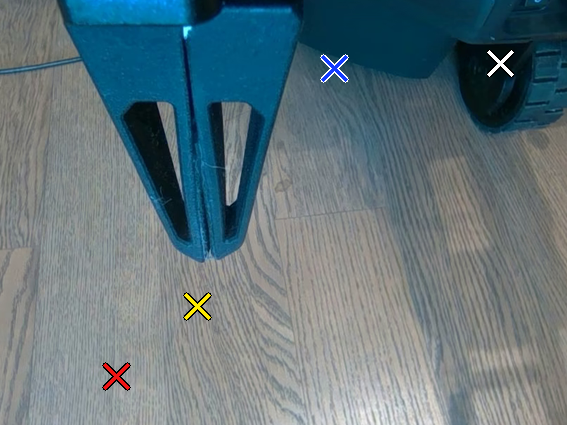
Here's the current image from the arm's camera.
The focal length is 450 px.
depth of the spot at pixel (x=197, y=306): 44 cm
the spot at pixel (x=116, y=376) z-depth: 41 cm
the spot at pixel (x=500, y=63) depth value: 50 cm
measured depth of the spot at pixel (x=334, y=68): 59 cm
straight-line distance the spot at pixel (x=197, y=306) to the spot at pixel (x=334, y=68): 35 cm
